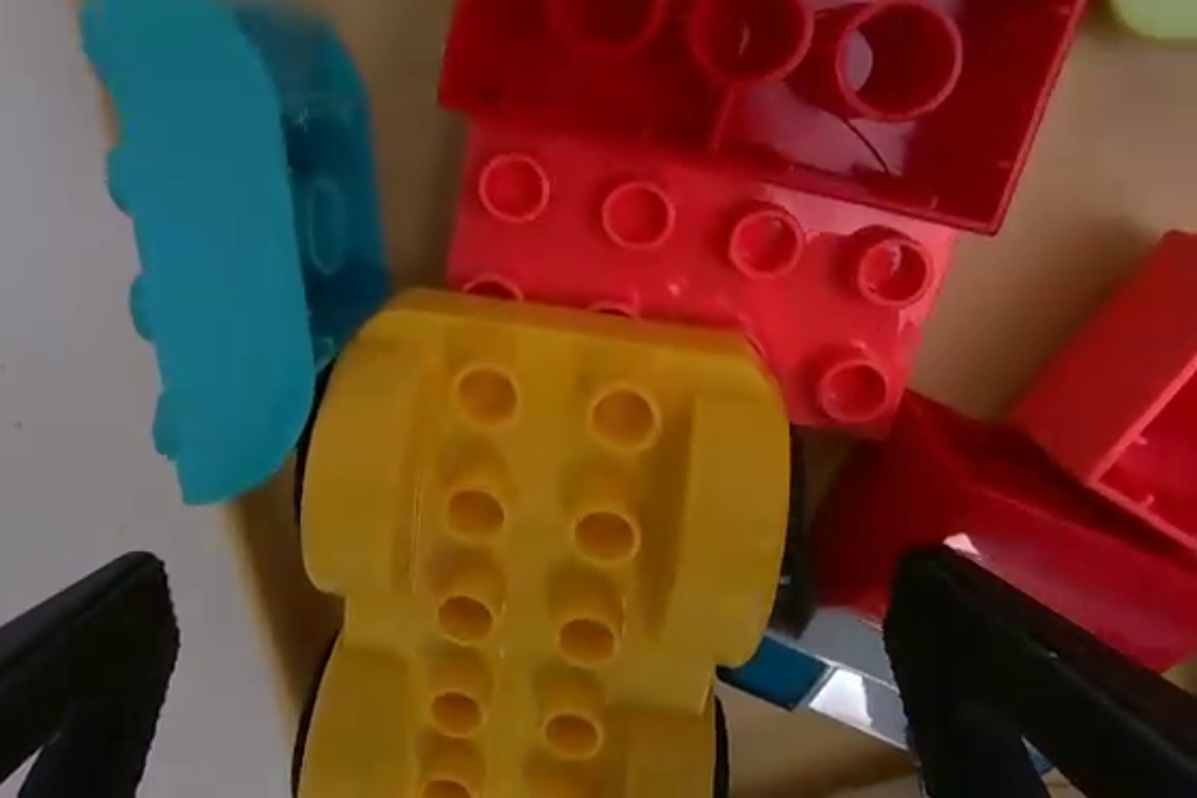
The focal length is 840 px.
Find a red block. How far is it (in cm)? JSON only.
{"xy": [597, 269], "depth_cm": 10.6}
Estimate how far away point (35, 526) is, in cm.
15.9
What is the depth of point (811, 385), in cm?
10.7
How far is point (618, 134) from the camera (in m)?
0.098
